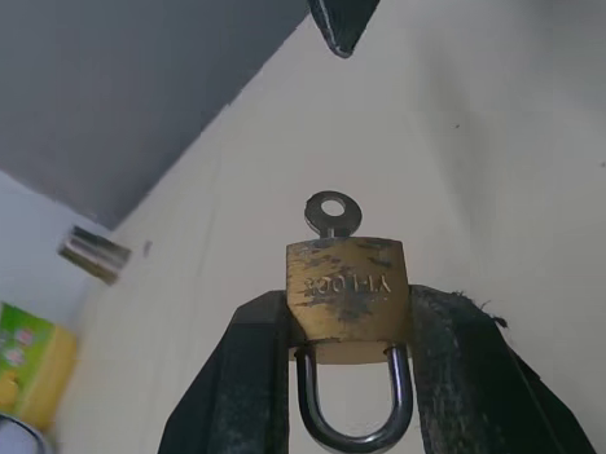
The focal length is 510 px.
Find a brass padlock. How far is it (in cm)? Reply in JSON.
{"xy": [348, 291], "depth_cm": 9.3}
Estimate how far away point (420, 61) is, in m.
0.32
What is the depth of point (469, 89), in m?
0.26
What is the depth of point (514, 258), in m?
0.19
